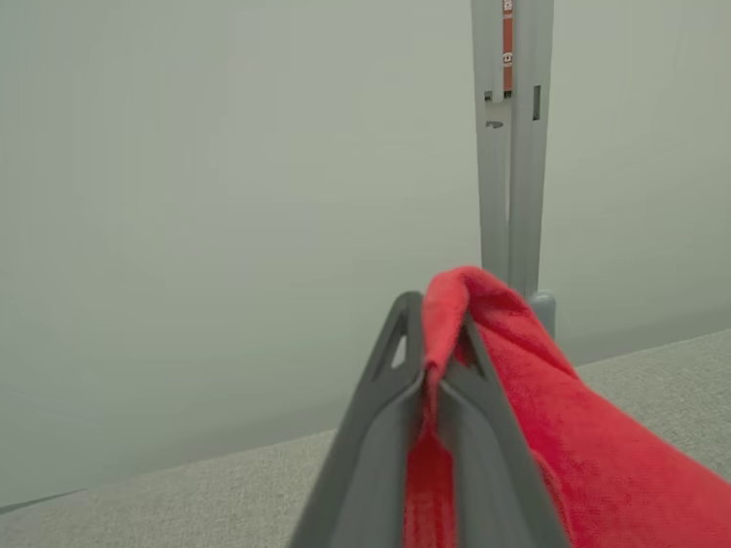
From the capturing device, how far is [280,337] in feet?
1.907

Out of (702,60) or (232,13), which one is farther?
(702,60)

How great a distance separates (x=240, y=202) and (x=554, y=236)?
0.360 m

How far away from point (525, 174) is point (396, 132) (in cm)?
15.4

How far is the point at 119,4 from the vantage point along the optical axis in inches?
15.85

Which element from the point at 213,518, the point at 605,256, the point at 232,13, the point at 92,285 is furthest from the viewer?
the point at 605,256

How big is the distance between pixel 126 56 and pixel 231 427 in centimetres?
44.7

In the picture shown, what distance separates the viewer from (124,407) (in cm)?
60.7

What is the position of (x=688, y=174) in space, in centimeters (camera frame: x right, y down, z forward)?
(38.7, -12.0, 52.9)

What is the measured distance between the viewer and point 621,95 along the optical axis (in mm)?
478

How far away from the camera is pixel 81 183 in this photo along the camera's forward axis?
1.542 ft

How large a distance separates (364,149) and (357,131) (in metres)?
0.019

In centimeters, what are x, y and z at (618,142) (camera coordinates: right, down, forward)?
(28.2, -14.7, 50.2)

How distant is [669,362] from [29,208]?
1.884ft

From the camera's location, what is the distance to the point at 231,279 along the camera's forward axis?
0.537 metres

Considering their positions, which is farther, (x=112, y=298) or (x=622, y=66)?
(x=112, y=298)

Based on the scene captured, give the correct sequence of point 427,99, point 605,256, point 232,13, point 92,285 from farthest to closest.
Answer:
point 605,256 → point 92,285 → point 427,99 → point 232,13

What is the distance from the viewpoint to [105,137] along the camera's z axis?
1.484 ft

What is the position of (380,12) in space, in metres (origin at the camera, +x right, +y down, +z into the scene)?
(0.014, -0.233, 0.423)

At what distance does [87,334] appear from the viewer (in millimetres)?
552

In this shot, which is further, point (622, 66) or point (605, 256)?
point (605, 256)

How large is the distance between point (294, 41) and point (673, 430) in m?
0.423

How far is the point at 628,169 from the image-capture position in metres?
0.520
